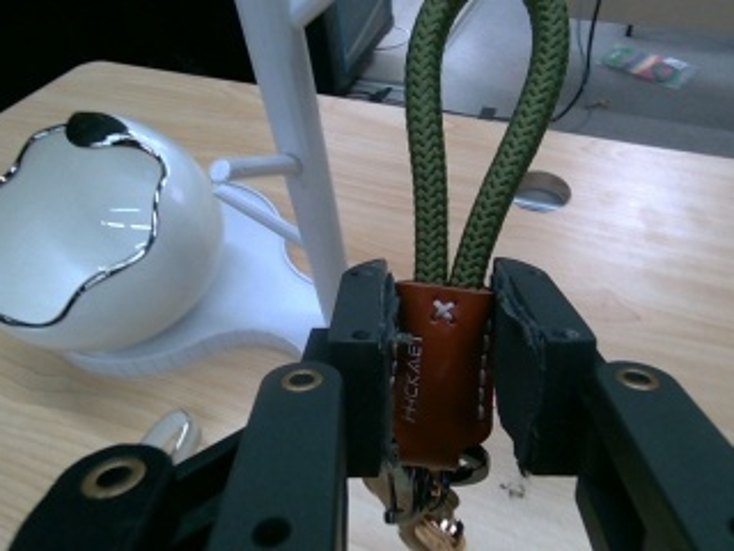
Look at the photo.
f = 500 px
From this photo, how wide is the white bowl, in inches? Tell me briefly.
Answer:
Looks like 4.9 in.
